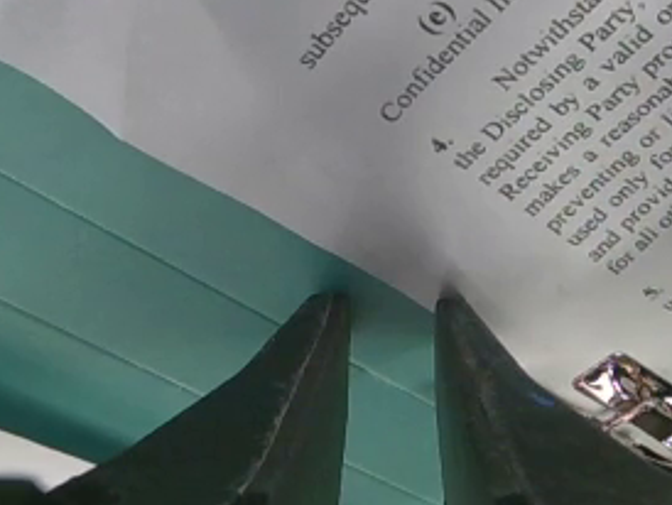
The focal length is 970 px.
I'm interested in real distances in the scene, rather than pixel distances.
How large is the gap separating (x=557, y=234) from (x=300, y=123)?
0.137 ft

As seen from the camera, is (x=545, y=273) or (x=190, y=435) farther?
(x=545, y=273)

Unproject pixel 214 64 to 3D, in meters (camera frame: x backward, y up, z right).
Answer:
(-0.122, 0.024, -0.015)

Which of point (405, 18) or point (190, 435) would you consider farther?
point (405, 18)

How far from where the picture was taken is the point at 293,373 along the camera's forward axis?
0.353 ft

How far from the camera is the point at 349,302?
0.141 m

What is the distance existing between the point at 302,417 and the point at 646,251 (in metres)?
0.069

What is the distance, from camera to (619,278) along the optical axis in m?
0.145

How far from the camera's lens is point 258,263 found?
0.474ft

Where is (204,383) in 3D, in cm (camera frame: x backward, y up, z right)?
(-16.2, -2.1, -2.1)

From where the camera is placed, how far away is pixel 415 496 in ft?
0.597

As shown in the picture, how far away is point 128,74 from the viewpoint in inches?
4.87

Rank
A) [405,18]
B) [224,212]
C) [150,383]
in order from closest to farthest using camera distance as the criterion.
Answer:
[405,18] < [224,212] < [150,383]

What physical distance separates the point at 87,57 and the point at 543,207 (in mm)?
65

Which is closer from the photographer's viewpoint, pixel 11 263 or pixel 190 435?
pixel 190 435

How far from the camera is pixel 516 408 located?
96mm

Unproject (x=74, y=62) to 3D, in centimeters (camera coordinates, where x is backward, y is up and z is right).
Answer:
(-12.3, 2.4, -3.3)

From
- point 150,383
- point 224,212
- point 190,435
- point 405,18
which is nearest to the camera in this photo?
point 190,435

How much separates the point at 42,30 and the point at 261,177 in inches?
1.34

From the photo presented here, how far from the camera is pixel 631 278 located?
5.71 inches

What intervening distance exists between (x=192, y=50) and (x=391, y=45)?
2.5cm

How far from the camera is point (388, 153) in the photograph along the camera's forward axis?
0.429ft

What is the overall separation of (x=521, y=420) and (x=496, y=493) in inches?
0.75
